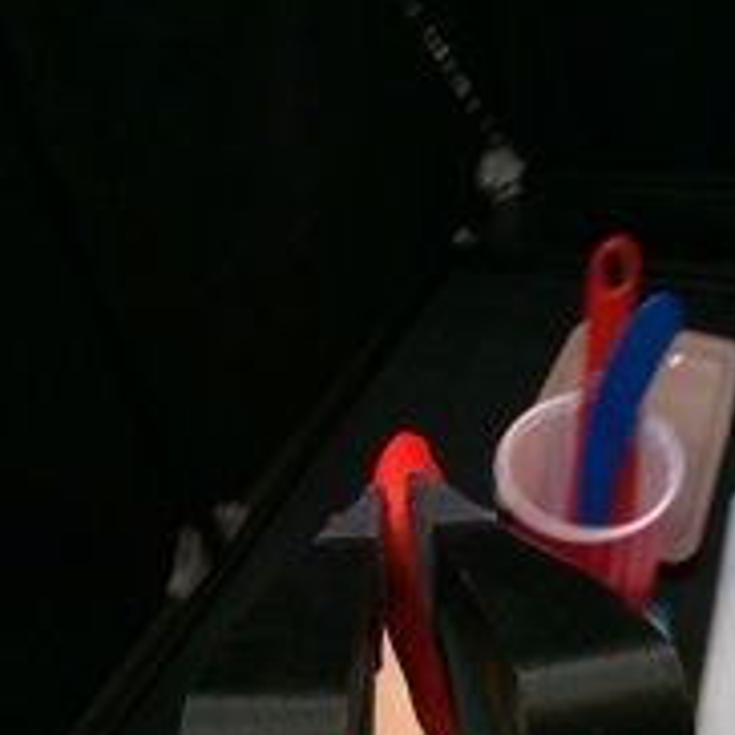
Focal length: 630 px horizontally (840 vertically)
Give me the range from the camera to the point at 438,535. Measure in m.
0.112
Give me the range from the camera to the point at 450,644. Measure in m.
0.112
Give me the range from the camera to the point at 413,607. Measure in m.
0.129
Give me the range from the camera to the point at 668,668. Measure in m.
0.071
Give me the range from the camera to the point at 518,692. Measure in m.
0.071
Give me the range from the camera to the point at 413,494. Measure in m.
0.132
